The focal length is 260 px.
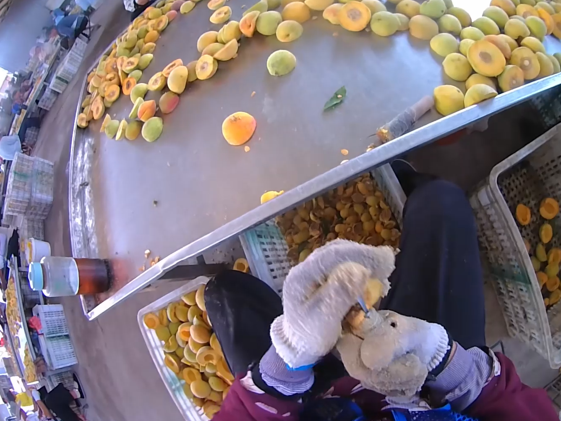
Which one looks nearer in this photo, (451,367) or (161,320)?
(451,367)

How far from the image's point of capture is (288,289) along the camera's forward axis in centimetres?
21.0

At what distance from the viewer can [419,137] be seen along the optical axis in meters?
0.304

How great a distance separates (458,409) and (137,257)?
26.72 inches

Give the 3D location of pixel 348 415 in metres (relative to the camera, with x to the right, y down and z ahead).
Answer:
(0.075, 0.257, 0.238)

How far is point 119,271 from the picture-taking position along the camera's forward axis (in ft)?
1.881

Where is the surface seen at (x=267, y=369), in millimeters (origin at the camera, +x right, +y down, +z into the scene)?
(-19, 171, 241)

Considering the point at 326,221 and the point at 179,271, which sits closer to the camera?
the point at 179,271

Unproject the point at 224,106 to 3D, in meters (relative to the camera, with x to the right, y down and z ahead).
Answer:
(-0.121, -0.218, 0.503)

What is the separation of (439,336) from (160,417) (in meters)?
1.520

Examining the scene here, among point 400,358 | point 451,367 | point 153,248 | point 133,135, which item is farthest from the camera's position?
point 133,135

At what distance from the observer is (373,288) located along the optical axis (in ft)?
0.687

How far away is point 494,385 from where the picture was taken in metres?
0.176

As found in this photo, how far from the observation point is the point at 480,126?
0.485m

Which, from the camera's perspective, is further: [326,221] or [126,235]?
[326,221]

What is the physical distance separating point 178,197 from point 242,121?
208 millimetres

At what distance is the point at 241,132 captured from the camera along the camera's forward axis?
0.447 m

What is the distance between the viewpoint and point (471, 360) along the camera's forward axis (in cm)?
20.8

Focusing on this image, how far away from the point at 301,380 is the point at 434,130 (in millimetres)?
359

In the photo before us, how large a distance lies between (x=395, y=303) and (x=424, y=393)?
0.474 feet

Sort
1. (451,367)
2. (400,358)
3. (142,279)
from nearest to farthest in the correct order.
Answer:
(400,358) < (451,367) < (142,279)

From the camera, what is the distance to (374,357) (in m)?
0.172

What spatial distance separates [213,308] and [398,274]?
0.334 metres
